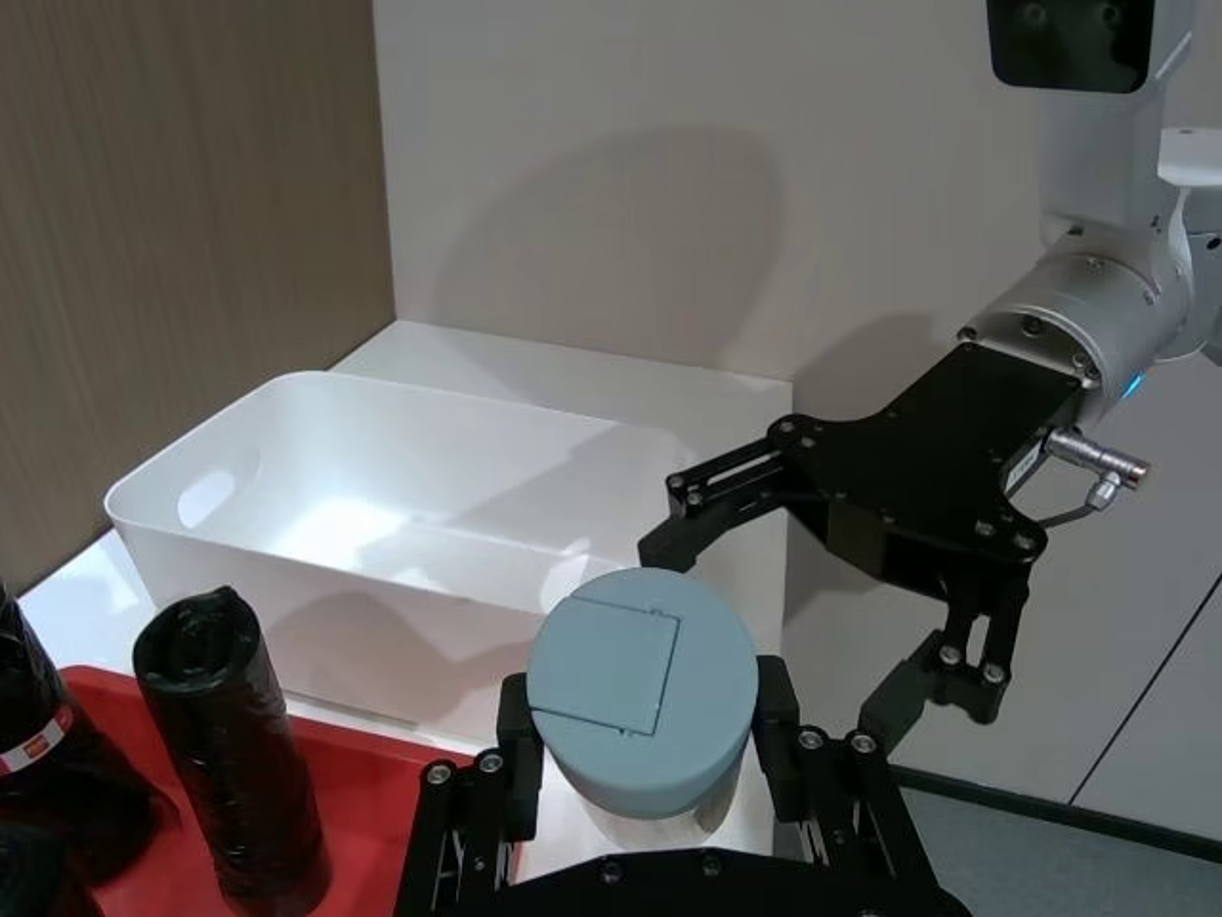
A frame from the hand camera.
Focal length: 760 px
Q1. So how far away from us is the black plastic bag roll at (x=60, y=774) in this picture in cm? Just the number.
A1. 30.1

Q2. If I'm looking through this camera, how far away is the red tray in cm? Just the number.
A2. 34.3

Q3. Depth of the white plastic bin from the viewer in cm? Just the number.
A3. 55.6

